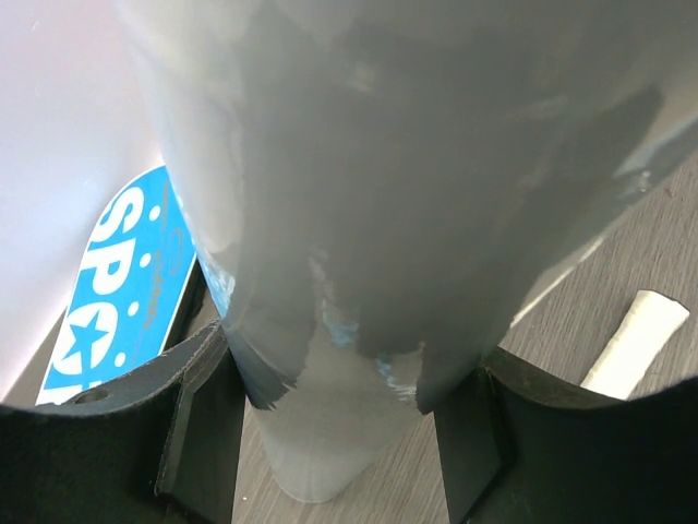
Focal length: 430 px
The surface at column 323, row 340 sits 7.8 centimetres from the camera.
Seen from the camera, the surface at column 146, row 388 lies at a depth of 7.9 centimetres.
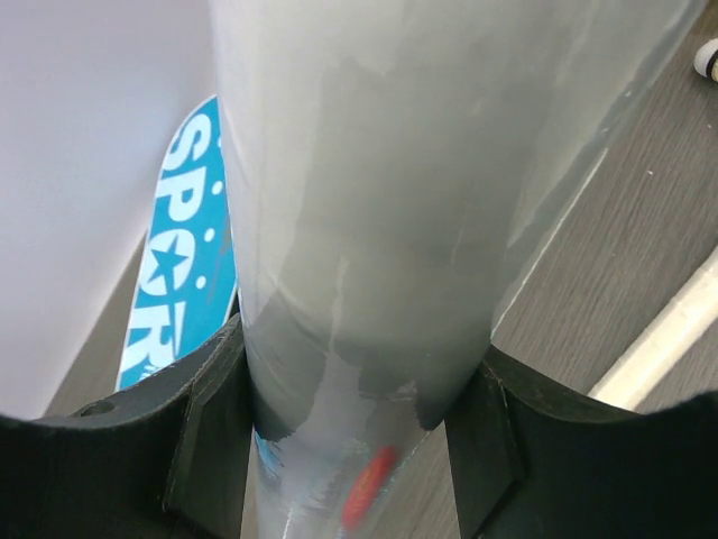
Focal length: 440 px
The surface at column 512, row 464 sits 7.9 centimetres from the camera.
Seen from the camera, the surface at column 386, row 483 lies at a depth of 13.2 centimetres.
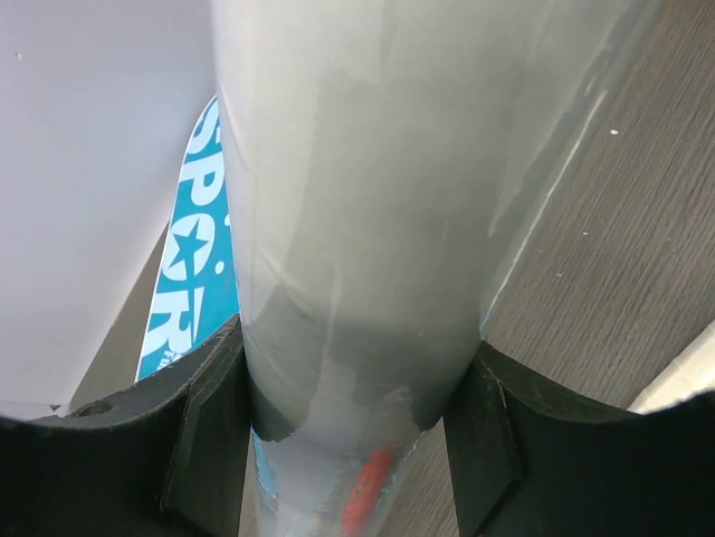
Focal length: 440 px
The surface at column 339, row 392 sits 9.2 centimetres from the camera.
Seen from the camera, the surface at column 456, row 206 lies at a depth of 6.3 centimetres.
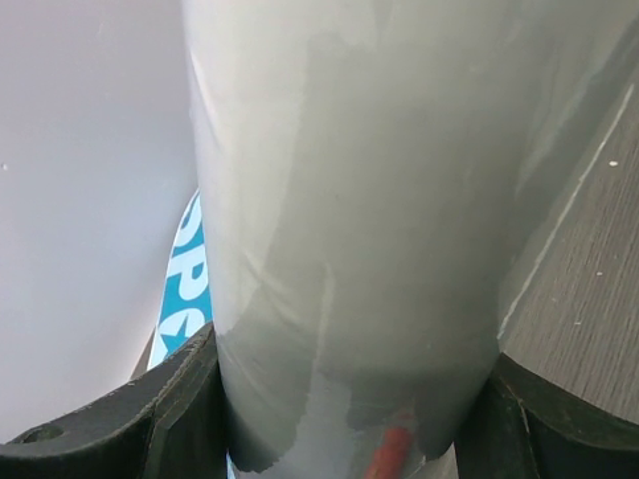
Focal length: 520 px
The surface at column 5, row 346 sits 63.1 centimetres from the camera.
Seen from the camera, the surface at column 275, row 326 lies at a depth of 7.9 centimetres.
